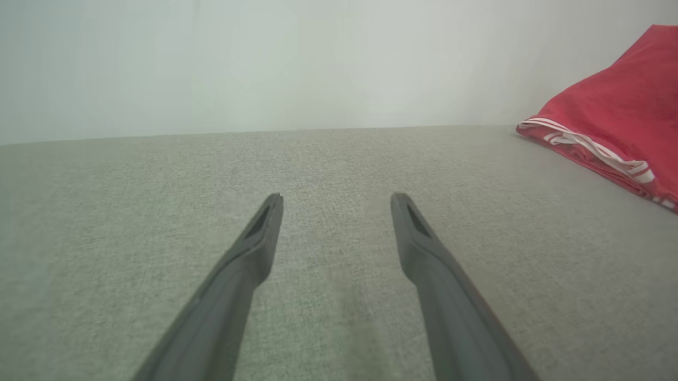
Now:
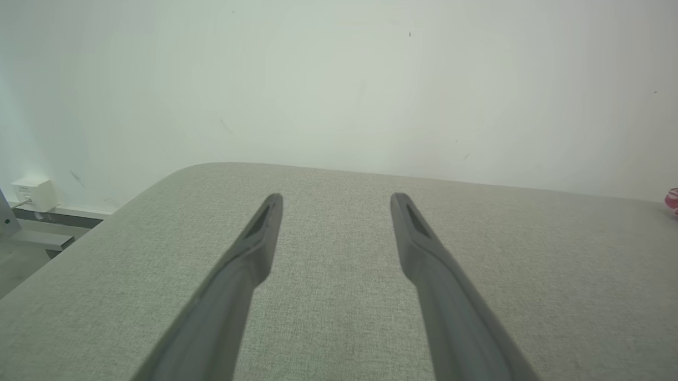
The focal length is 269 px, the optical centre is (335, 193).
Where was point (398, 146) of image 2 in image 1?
[273, 90]
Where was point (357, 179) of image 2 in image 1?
[191, 146]
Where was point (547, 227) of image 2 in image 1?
[481, 178]
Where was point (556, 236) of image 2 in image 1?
[497, 190]
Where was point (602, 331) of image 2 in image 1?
[622, 363]
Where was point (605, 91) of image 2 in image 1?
[503, 2]
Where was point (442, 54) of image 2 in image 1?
out of view
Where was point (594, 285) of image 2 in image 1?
[575, 267]
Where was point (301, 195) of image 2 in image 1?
[55, 198]
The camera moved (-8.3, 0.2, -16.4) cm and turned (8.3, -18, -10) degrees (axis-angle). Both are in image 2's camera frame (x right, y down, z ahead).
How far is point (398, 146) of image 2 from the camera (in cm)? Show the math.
Same point in image 1: (273, 90)
Lens distortion: small
Without the rotation = (273, 90) rotated by (-8.3, 18, 10) degrees = (374, 132)
Parallax in x = 374 - 398 = -24 px
Pixels from centre = 374 - 335 = 39 px
Depth = (focal length * move right - pixels from centre * move ahead) / parallax = (269 * (-8.3) - 39 * (-16.4)) / (-24) = (-2232.7 - (-639.6)) / (-24) = -1593.1 / (-24) = 66.4 cm
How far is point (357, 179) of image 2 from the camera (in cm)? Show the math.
Same point in image 1: (191, 146)
Lens distortion: small
Without the rotation = (191, 146) rotated by (-8.3, 18, 10) degrees = (294, 174)
Parallax in x = 294 - 357 = -63 px
Pixels from centre = 294 - 335 = -41 px
Depth = (focal length * move right - pixels from centre * move ahead) / parallax = (269 * (-8.3) - (-41) * (-16.4)) / (-63) = (-2232.7 - 672.4) / (-63) = -2905.1 / (-63) = 46.1 cm
